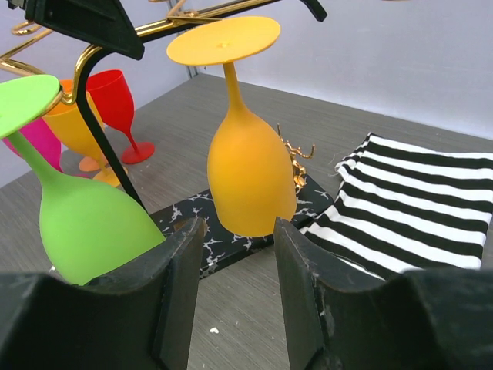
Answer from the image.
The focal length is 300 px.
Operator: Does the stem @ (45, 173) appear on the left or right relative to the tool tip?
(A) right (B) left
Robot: B
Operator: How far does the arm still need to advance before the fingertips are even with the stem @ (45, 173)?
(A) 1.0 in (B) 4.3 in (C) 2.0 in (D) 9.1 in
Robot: C
